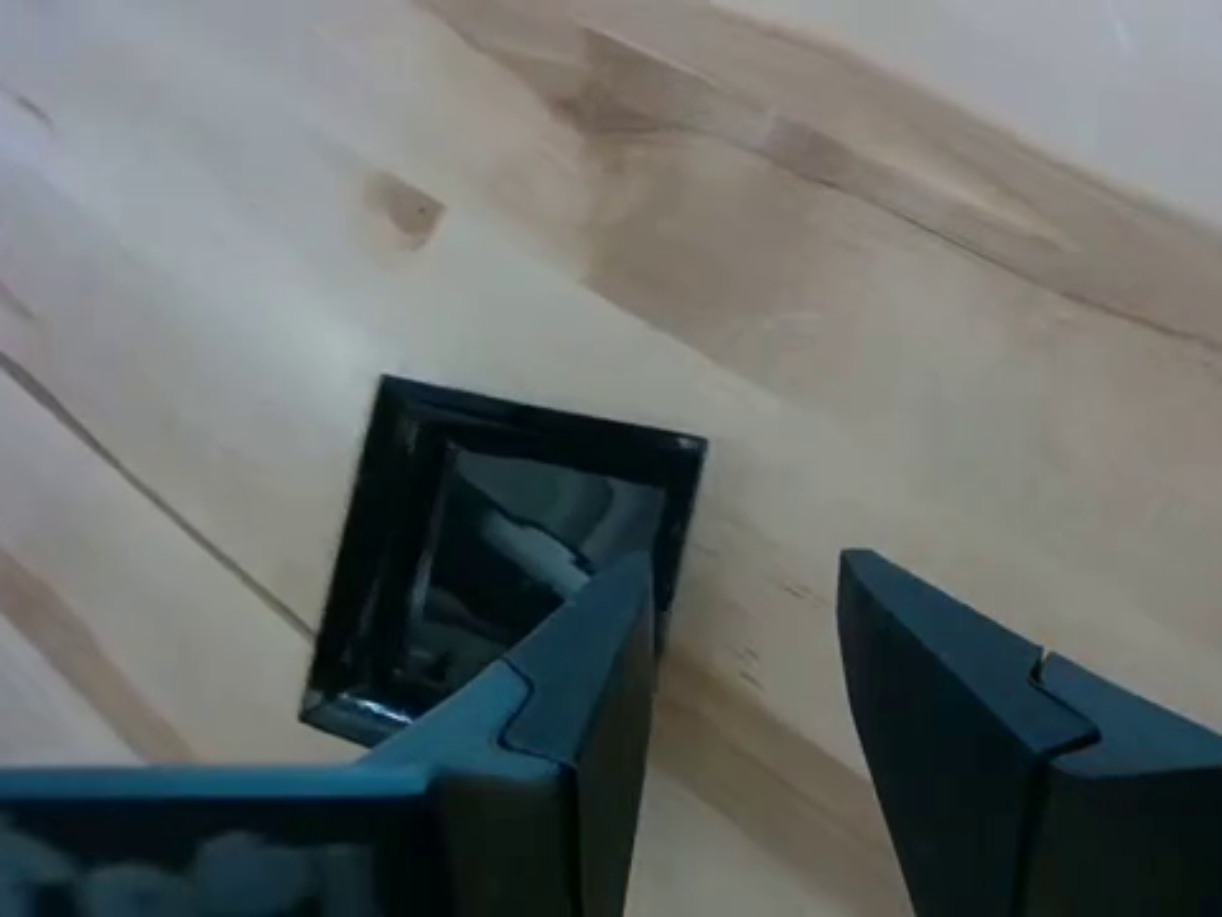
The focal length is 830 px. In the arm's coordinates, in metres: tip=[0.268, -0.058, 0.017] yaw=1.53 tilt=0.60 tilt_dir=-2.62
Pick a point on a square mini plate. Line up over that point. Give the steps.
Square mini plate: at (512, 492)
Where the gripper would land: (808, 590)
Offset right in the picture: about -0.053 m
Offset up in the picture: about 0.017 m
Picture right, in the arm's axes = (cos(yaw), sin(yaw)) = (cos(1.53), sin(1.53)) = (0.041, 0.999)
Picture up, in the arm's axes = (-sin(yaw), cos(yaw)) = (-0.999, 0.041)
Move = offset right * picture right + offset up * picture up = -0.053 * (0.041, 0.999) + 0.017 * (-0.999, 0.041) = (-0.019, -0.052) m
Goal = tip + move = (0.268, -0.058) + (-0.019, -0.052) = (0.249, -0.110) m
Distance to move = sqrt((-0.019)^2 + (-0.052)^2) = 0.055 m
Lined up already (within 0.02 m)? 0.055 >= 0.02, so no
